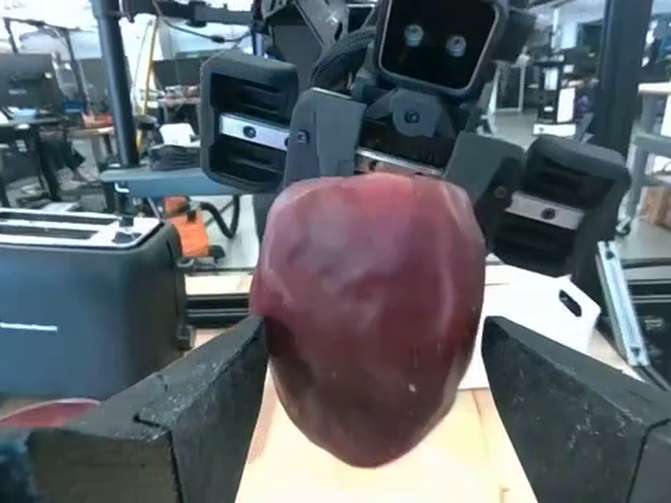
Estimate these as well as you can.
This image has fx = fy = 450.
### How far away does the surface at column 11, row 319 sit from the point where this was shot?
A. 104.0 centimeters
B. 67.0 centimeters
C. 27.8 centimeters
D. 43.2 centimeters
D

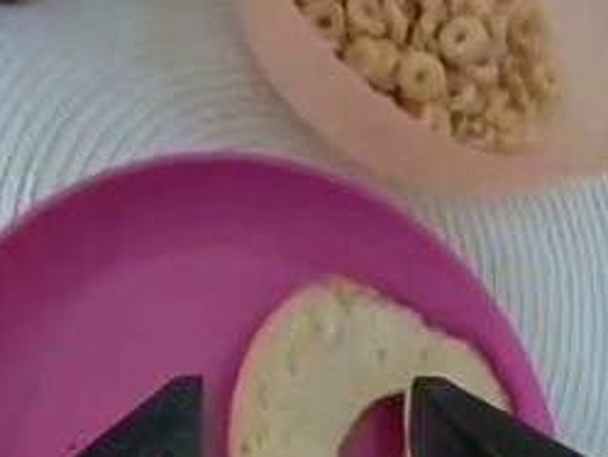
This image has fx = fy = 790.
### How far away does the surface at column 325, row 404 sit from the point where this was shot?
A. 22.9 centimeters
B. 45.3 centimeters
A

